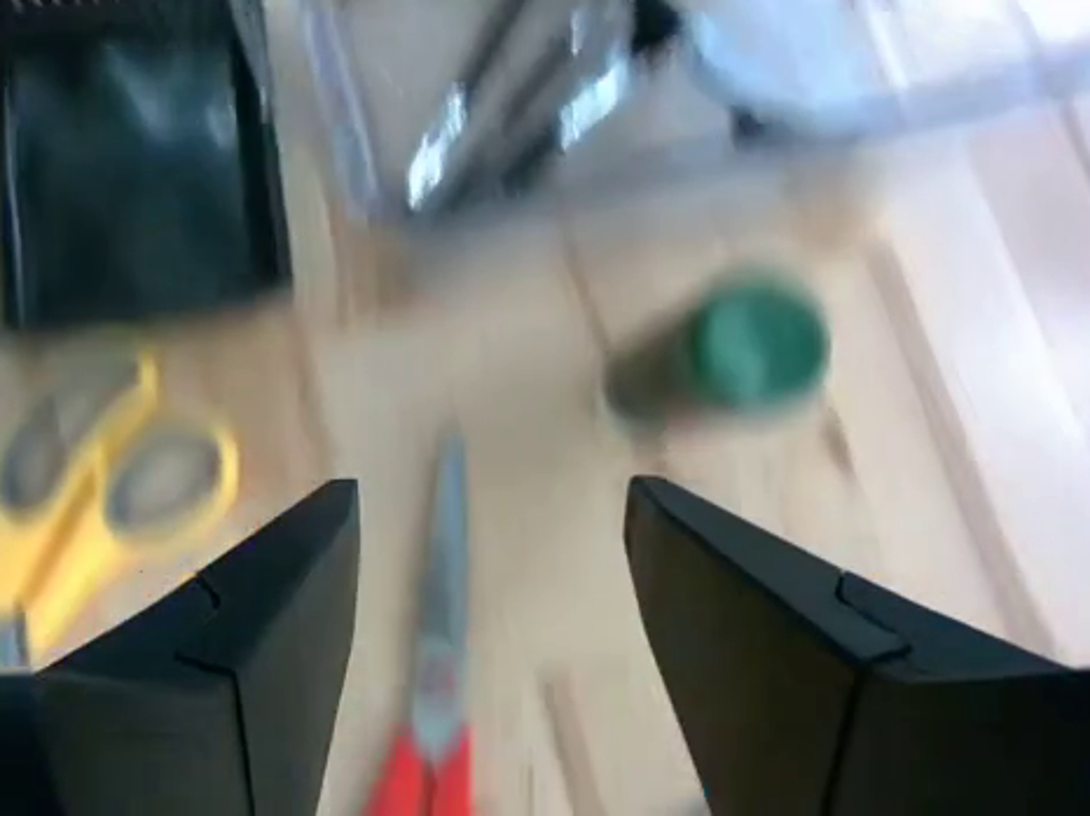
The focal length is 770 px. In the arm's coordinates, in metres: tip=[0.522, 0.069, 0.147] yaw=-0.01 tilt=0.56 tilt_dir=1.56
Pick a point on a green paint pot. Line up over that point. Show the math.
Green paint pot: at (747, 349)
Where the gripper would land: (468, 536)
Gap right in the image ≈ 0.059 m
Gap up in the image ≈ 0.040 m
Image right, in the arm's axes = (cos(yaw), sin(yaw)) = (cos(-0.01), sin(-0.01)) = (1.000, -0.010)
Image up, in the arm's axes = (-sin(yaw), cos(yaw)) = (0.010, 1.000)
Move = gap right × image right + gap up × image up = 0.059 × (1.000, -0.010) + 0.040 × (0.010, 1.000) = (0.059, 0.039) m
New position = tip + move = (0.522, 0.069) + (0.059, 0.039) = (0.581, 0.108) m
Distance to move = √(0.059² + 0.039²) = 0.071 m
Lined up before moving (within 0.02 m)? 0.071 ≥ 0.02, so no
